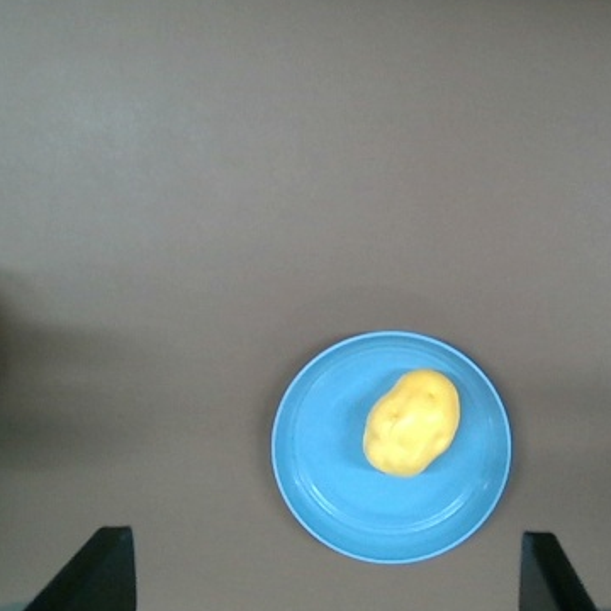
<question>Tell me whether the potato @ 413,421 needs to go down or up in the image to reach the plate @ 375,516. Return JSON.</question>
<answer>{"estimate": "down"}</answer>
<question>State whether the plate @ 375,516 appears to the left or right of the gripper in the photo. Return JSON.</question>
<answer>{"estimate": "right"}</answer>
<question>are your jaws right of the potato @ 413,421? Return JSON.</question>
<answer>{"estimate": false}</answer>
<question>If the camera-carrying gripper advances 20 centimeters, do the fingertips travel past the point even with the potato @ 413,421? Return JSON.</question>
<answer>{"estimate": false}</answer>
